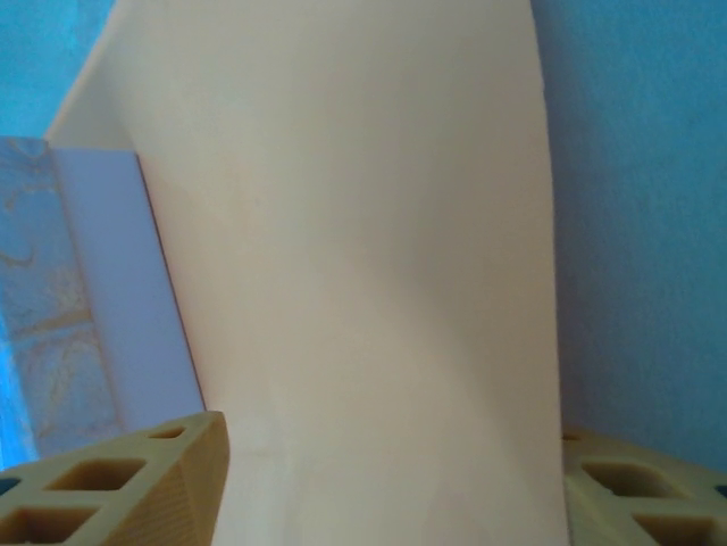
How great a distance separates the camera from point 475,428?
0.392 ft

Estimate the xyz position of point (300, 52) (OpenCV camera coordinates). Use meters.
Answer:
(-0.021, -0.069, 0.139)

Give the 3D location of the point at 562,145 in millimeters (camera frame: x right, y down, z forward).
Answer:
(42, -27, 94)

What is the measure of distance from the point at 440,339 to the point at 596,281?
44 mm

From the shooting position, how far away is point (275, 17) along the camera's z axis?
5.67 inches

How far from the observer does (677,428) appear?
0.09 m

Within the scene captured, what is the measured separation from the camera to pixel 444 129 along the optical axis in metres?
0.11

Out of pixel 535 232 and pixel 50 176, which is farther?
pixel 50 176

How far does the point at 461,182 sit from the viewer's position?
0.11m

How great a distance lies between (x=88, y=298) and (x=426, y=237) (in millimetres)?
152

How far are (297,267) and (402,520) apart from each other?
9.0 cm

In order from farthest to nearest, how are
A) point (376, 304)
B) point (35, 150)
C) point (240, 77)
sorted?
point (35, 150) → point (240, 77) → point (376, 304)

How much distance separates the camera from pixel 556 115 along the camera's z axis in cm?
9.4

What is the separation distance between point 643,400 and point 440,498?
67 millimetres

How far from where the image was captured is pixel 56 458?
7.1cm

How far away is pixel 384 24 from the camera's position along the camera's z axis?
11.8 cm

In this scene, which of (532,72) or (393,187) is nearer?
(532,72)

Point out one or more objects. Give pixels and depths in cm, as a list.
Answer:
- sheet (364, 228): 13.4 cm
- box (68, 296): 18.3 cm
